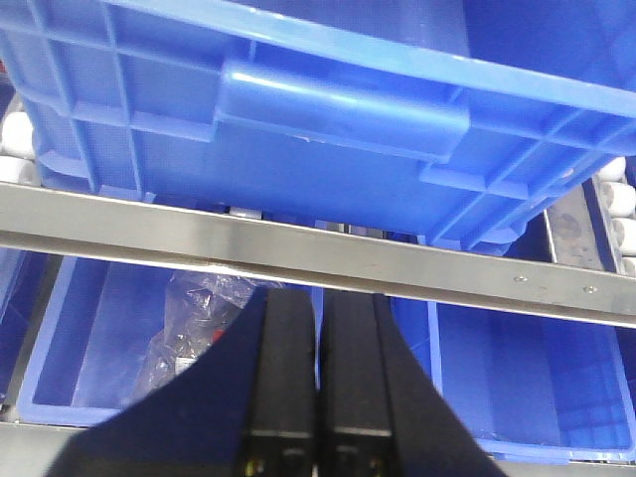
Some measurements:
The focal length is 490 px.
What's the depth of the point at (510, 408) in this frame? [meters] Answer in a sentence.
From the lens, the point at (510, 408) is about 0.833 meters away.

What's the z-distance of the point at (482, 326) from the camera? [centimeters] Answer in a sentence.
From the viewpoint of this photo, the point at (482, 326) is 89.7 centimeters away.

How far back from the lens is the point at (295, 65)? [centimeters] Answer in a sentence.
From the lens, the point at (295, 65) is about 20.2 centimeters away.

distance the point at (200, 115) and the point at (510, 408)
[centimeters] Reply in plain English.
Straight-line distance, the point at (200, 115) to the point at (510, 408): 80.3 centimeters.

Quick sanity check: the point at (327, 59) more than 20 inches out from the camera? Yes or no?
No

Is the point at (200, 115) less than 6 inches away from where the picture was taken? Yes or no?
No

